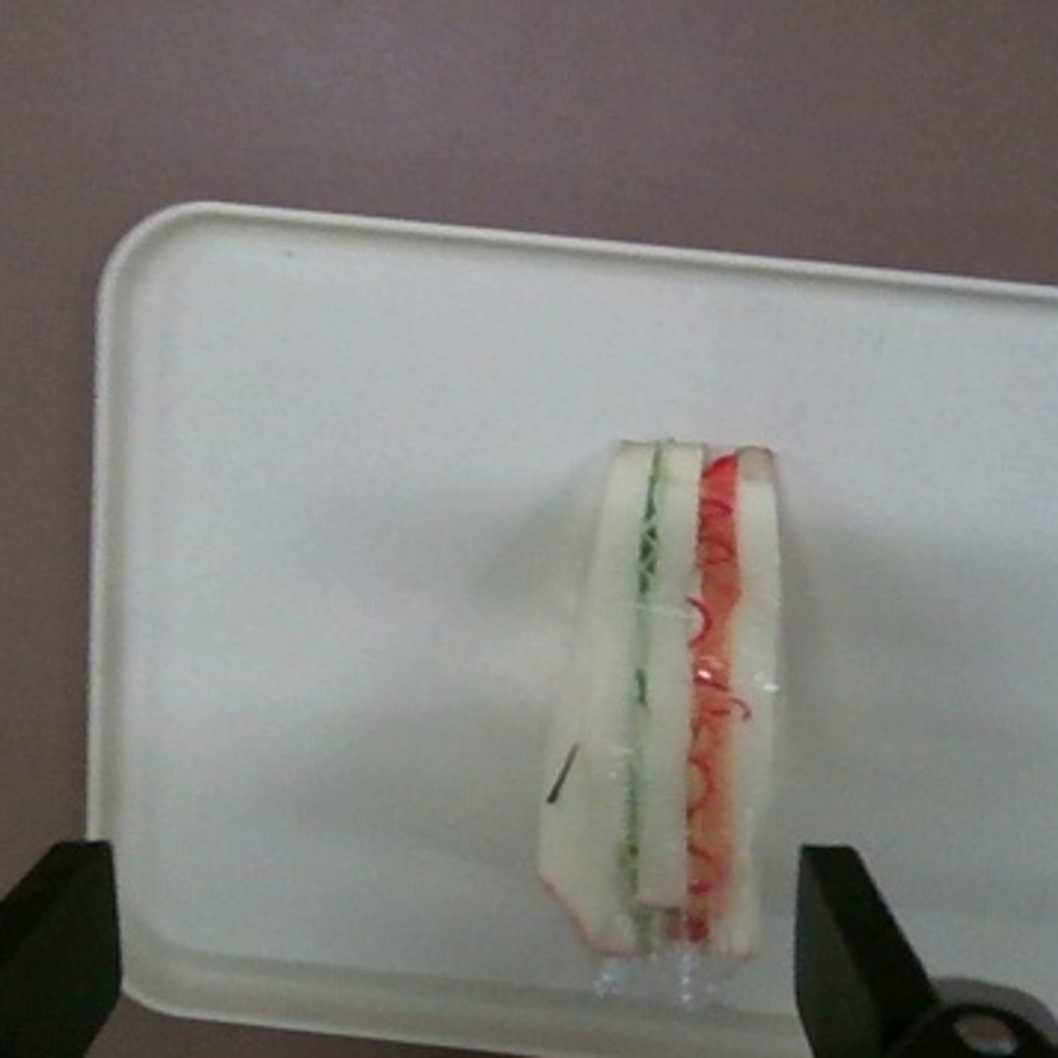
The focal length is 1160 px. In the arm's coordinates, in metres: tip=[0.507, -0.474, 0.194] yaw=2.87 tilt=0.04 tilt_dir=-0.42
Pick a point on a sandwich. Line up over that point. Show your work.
Sandwich: at (679, 702)
Where the gripper would land: (535, 558)
Error right in the image: about 0.042 m
Error up in the image: about -0.037 m
Image right, in the arm's axes = (cos(yaw), sin(yaw)) = (cos(2.87), sin(2.87)) = (-0.963, 0.268)
Image up, in the arm's axes = (-sin(yaw), cos(yaw)) = (-0.268, -0.963)
Move = error right * image right + error up * image up = 0.042 * (-0.963, 0.268) + (-0.037) * (-0.268, -0.963) = (-0.031, 0.047) m
New position = tip + move = (0.507, -0.474) + (-0.031, 0.047) = (0.476, -0.427) m
Length of the move = sqrt((-0.031)^2 + 0.047^2) = 0.056 m
Lined up to begin with (within 0.02 m)? 0.056 >= 0.02, so no
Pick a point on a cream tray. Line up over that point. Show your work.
Cream tray: at (340, 509)
Where the gripper would land: (535, 558)
Error right in the image: about -0.060 m
Error up in the image: about 0.015 m
Image right, in the arm's axes = (cos(yaw), sin(yaw)) = (cos(2.87), sin(2.87)) = (-0.963, 0.268)
Image up, in the arm's axes = (-sin(yaw), cos(yaw)) = (-0.268, -0.963)
Move = error right * image right + error up * image up = -0.060 * (-0.963, 0.268) + 0.015 * (-0.268, -0.963) = (0.054, -0.031) m
New position = tip + move = (0.507, -0.474) + (0.054, -0.031) = (0.561, -0.505) m
Length of the move = sqrt(0.054^2 + (-0.031)^2) = 0.062 m
Lined up to begin with (within 0.02 m)? 0.062 >= 0.02, so no
